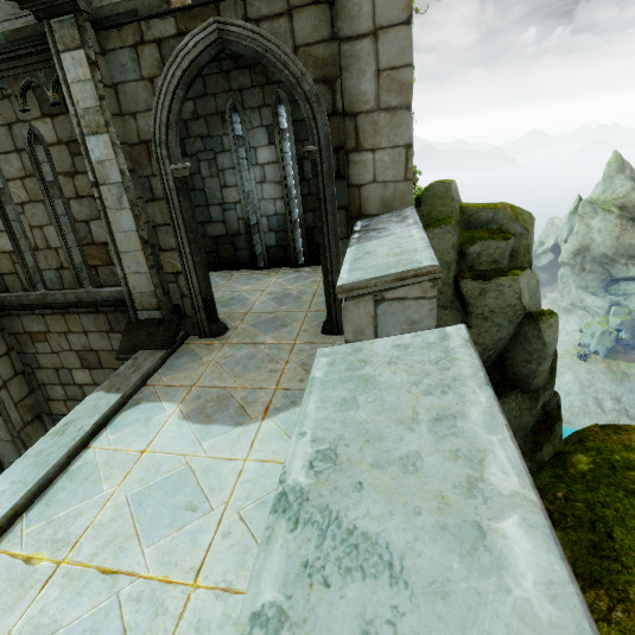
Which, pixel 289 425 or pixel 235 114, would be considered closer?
pixel 289 425

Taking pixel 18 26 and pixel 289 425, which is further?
pixel 18 26

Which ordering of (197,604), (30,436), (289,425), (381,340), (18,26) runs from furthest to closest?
(30,436) → (18,26) → (289,425) → (197,604) → (381,340)

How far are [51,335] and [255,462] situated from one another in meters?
5.39

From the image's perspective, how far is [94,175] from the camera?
4.78 metres

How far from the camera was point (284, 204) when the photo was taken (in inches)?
316

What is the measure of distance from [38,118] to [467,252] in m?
7.09

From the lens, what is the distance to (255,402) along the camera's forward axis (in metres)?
4.24

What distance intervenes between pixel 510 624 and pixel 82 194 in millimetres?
6504

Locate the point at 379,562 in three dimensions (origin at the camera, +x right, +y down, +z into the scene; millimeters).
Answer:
(131, 531, 871)

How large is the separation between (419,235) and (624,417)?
68371 millimetres

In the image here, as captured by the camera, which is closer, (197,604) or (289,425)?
(197,604)

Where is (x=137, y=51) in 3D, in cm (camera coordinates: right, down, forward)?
(-216, -318, 424)

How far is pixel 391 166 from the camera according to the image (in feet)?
13.4

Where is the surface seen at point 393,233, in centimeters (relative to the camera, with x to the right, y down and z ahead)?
(67, -76, 341)

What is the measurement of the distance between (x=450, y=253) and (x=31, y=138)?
699 centimetres

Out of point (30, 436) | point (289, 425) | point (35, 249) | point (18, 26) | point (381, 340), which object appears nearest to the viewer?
point (381, 340)

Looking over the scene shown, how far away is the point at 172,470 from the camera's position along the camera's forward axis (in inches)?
136

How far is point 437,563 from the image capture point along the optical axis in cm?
84

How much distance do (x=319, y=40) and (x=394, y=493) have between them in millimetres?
4526

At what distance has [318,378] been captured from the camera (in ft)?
5.27

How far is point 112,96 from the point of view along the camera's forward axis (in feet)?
14.6

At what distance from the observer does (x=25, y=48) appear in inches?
172
